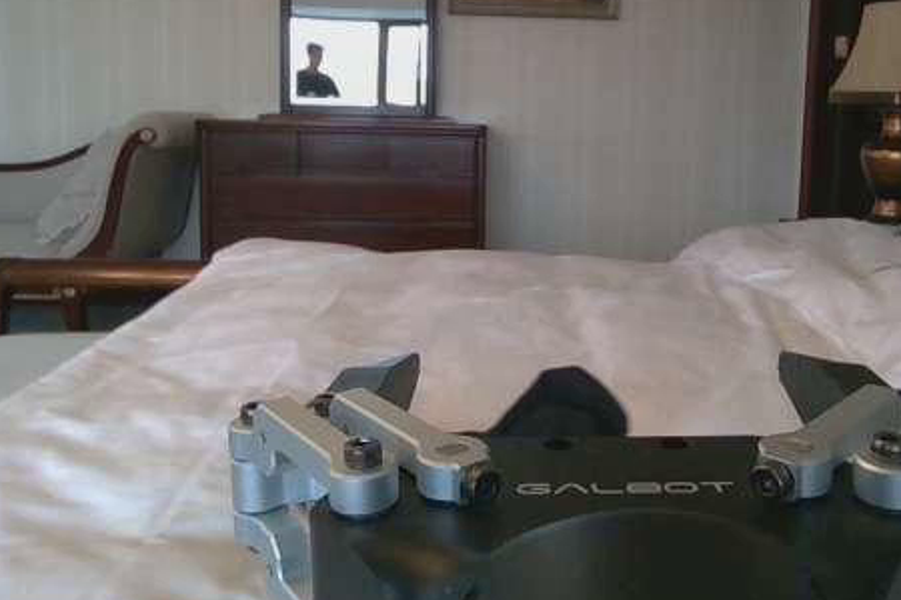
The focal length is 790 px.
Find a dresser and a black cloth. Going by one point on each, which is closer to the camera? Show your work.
Dresser: pixel (375, 183), depth ~ 323.0 cm
Black cloth: pixel (311, 83), depth ~ 360.0 cm
Compare the depths: 323.0 < 360.0
Answer: dresser
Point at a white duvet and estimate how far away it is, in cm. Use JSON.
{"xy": [71, 509], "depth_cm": 60.2}
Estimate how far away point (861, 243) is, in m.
1.60
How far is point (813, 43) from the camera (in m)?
3.76
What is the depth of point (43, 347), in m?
1.56
